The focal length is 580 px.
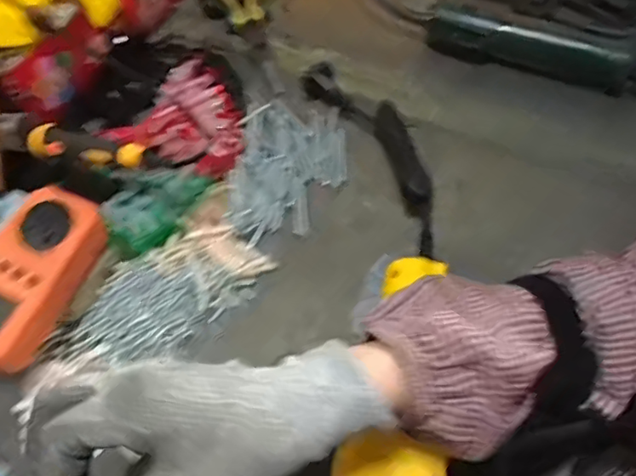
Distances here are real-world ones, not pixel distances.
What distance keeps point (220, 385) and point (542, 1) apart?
49.8cm

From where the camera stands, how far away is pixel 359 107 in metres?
0.519

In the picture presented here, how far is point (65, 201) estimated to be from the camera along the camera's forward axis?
43.1 centimetres

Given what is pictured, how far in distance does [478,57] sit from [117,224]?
35.7 centimetres

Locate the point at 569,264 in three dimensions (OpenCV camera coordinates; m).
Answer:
(0.141, 0.015, 0.325)

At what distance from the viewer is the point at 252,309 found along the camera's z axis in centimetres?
44.8

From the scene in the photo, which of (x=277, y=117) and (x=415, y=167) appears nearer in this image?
(x=415, y=167)

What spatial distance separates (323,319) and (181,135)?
0.201m

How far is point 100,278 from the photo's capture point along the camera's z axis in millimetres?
449

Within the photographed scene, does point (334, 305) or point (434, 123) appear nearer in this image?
point (334, 305)

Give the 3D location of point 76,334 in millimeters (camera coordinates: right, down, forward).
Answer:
(-184, 74, 440)

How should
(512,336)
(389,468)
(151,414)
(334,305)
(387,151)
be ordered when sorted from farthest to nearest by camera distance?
(387,151) > (334,305) > (389,468) > (512,336) > (151,414)

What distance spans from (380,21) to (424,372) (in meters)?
0.415

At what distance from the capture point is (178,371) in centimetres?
26.7

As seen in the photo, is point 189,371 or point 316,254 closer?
point 189,371

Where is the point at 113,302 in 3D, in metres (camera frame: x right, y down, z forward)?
(-0.158, 0.050, 0.450)

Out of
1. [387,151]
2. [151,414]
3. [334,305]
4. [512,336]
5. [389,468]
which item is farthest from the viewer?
[387,151]

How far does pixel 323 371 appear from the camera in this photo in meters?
0.273

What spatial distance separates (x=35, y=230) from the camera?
1.384 ft

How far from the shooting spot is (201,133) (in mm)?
500

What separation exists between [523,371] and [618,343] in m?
0.061

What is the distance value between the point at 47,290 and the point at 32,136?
0.130m

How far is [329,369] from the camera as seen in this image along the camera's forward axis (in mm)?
274
